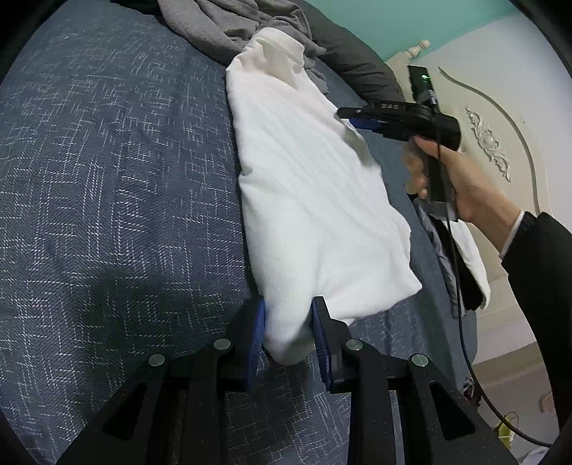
estimated depth of point <364, 267>: 16.7 centimeters
more distant: point <283, 224> or point <464, 242>: Point <464, 242>
sensor-to-point <265, 142> distance: 15.6 centimeters
point <166, 303> distance from point <265, 142>: 13.0 centimeters
measured distance point <283, 224> to point <364, 267>: 8.3 centimeters
range to point <276, 237>: 12.2 centimeters
depth to point <320, 148>: 21.5 centimeters
